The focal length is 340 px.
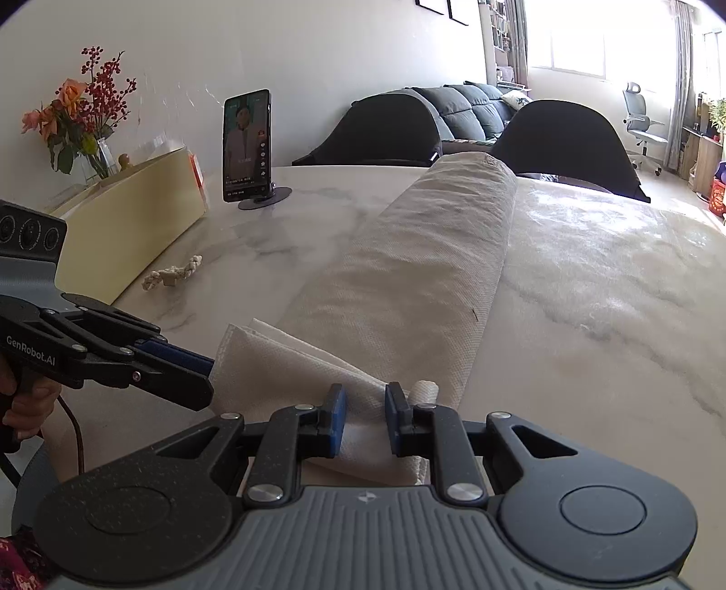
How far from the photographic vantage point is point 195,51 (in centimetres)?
65.9

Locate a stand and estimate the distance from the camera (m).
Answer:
[265,200], 0.481 m

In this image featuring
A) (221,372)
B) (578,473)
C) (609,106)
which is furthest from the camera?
(609,106)

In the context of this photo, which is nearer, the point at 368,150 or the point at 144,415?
the point at 144,415

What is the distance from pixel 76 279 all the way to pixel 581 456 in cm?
40.7

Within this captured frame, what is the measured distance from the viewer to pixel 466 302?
8.06 inches

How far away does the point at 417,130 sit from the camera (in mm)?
1047

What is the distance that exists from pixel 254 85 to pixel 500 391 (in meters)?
1.157

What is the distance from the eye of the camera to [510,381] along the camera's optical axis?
0.586ft

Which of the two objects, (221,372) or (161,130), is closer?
(221,372)

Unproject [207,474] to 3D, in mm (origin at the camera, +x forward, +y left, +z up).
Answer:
(58, 32, -33)

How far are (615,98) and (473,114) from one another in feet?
9.768

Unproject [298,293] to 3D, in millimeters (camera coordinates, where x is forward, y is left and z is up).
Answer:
(276, 55, 17)

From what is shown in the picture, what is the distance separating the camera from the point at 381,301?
216mm

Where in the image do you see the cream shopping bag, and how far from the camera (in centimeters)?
[130,228], 32.9 centimeters

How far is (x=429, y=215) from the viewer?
28.1 cm

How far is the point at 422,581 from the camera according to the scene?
3.8 centimetres

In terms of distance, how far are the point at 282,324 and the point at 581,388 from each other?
0.631 feet

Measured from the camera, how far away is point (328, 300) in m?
0.224
